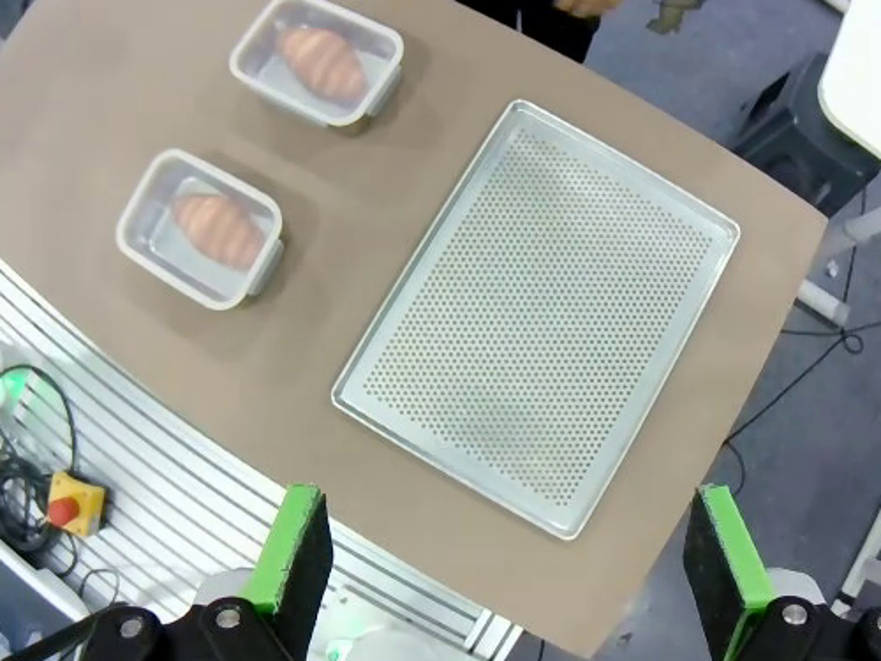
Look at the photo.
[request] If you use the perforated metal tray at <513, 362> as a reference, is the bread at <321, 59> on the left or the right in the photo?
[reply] left
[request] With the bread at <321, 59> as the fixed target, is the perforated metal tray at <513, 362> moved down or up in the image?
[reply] up
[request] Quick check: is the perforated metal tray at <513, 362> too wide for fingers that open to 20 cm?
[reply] yes
